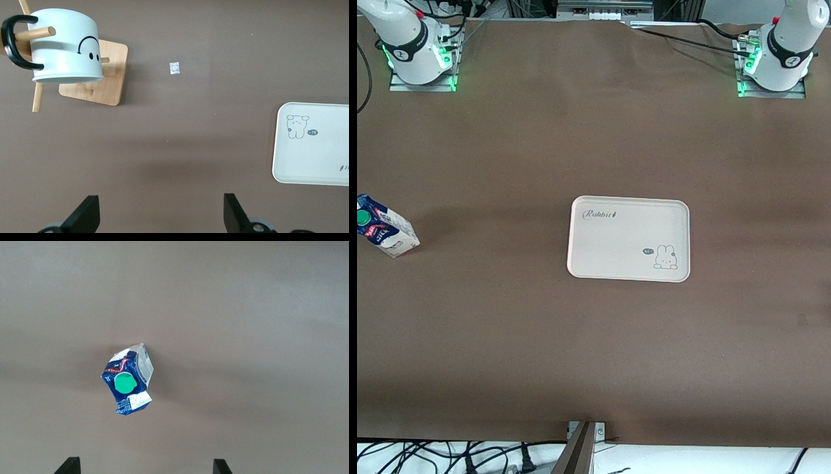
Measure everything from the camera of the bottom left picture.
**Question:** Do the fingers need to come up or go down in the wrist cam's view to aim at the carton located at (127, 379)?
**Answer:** up

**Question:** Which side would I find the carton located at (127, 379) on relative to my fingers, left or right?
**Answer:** left

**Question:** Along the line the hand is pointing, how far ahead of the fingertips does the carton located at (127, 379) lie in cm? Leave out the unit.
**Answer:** 19.1

